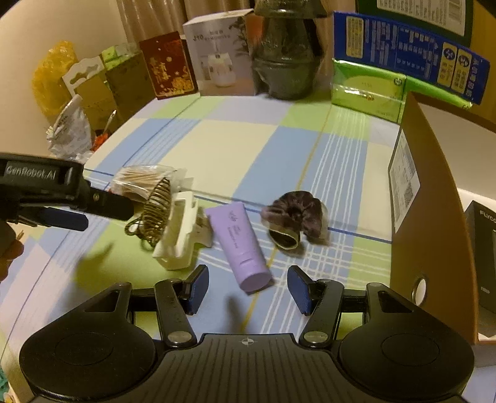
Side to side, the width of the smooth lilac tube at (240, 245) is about 1.3 inches.
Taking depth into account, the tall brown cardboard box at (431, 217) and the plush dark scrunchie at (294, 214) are 4.7 inches apart.
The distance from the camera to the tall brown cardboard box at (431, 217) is 4.7 inches.
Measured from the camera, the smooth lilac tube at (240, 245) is 8.0 inches away.
